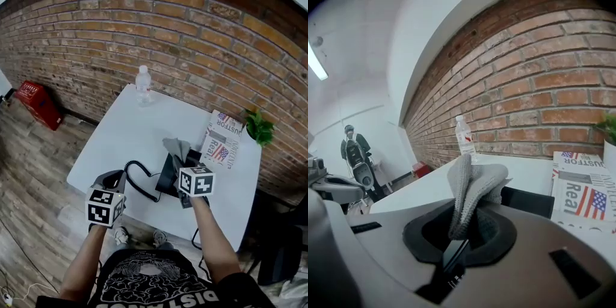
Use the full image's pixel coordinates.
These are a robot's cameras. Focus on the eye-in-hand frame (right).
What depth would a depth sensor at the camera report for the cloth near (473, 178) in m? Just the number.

0.105

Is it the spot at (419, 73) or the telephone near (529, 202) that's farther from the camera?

spot at (419, 73)

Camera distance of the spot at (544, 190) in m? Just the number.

0.171

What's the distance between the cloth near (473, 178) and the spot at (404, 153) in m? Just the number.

2.729

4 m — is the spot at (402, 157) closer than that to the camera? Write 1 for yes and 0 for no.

1

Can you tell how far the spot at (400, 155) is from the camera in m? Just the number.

2.246

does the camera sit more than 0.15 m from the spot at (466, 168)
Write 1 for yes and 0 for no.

0

